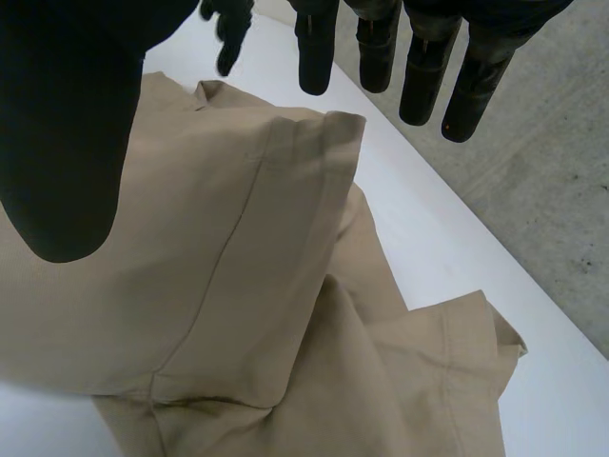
**Would the spot at pixel (252, 33) be more than 54 centimeters from the camera in this shot? (Y/N)**
Y

**how far between the spot at pixel (374, 209) and the spot at pixel (552, 76)**
36.7 centimeters

**Please report the distance between the lens and the spot at pixel (552, 76).**
59.2 centimeters

**am i right that the spot at pixel (414, 144) is further from camera than the spot at pixel (374, 209)
(Y/N)**
Y

**Where along the depth axis is the spot at pixel (541, 312), counting from the camera?**
56.7 centimeters

